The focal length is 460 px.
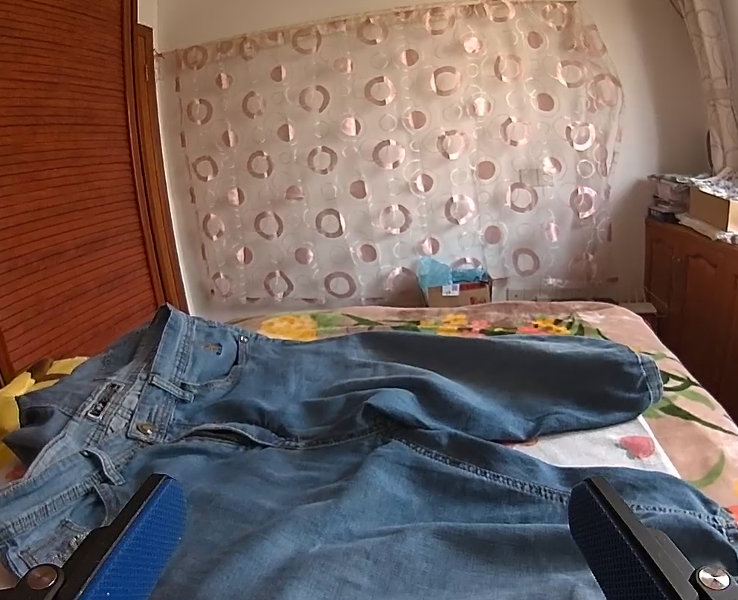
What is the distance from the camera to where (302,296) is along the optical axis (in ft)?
7.573

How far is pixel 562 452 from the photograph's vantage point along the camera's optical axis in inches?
9.83

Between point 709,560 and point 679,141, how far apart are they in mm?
2245

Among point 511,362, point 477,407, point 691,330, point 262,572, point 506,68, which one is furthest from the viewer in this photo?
point 506,68

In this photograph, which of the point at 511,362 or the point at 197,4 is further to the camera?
the point at 197,4

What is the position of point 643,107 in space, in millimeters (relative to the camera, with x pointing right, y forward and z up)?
(1240, 1776, 924)

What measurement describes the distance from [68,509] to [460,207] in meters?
2.014

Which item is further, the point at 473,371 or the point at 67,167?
the point at 67,167

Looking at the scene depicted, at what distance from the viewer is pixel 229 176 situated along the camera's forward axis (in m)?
2.254

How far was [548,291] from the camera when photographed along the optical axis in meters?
2.043

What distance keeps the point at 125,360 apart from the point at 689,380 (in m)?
1.028

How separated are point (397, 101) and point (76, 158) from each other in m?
1.403

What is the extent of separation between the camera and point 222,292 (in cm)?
240.1

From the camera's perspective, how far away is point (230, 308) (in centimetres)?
240.8

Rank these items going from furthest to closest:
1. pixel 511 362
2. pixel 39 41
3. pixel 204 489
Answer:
pixel 39 41 → pixel 511 362 → pixel 204 489

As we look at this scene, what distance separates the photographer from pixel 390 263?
218.9cm

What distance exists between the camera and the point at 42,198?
39.17 inches

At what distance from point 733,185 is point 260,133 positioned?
6.865 ft

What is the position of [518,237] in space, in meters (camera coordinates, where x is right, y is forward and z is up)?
(0.665, 2.038, 0.289)

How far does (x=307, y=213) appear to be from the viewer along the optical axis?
2217mm

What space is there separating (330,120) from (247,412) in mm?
2016

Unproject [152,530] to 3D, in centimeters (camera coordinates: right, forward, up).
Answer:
(-4.8, 8.6, -4.9)

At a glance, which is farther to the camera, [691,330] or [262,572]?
[691,330]
